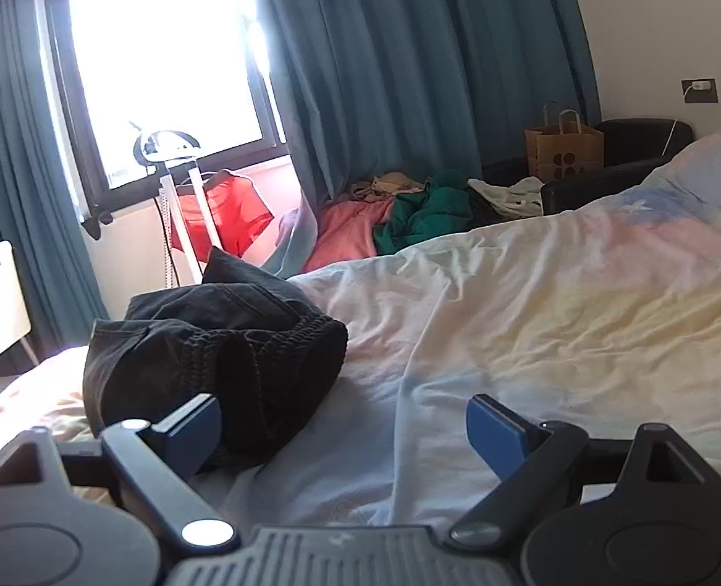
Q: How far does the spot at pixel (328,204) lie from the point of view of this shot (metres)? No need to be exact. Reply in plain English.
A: Looks like 1.6 meters.
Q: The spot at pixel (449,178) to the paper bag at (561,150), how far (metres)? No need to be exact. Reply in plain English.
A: Estimated: 0.5 meters.
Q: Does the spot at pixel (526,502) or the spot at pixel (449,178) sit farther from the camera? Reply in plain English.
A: My answer is the spot at pixel (449,178).
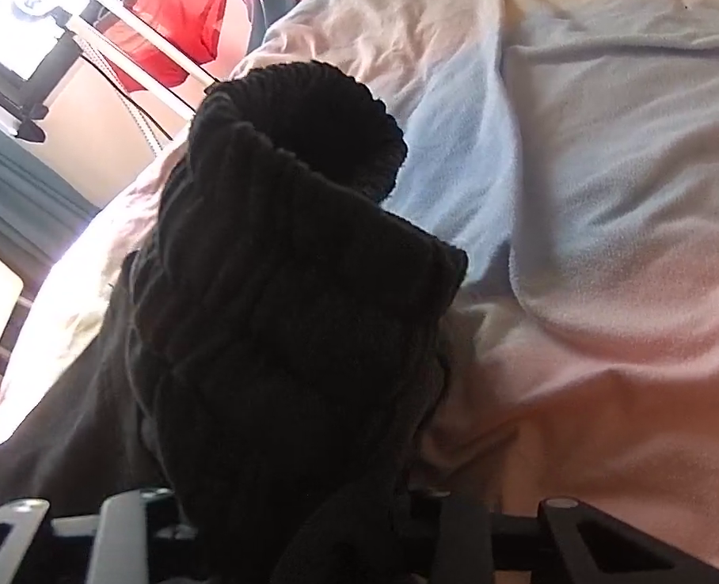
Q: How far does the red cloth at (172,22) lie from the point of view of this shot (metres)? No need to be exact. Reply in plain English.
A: Looks like 1.3 meters.
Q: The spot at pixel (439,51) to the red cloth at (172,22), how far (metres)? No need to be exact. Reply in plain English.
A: Estimated: 1.1 meters.
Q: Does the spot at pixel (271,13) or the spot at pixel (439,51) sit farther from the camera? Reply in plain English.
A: My answer is the spot at pixel (271,13).
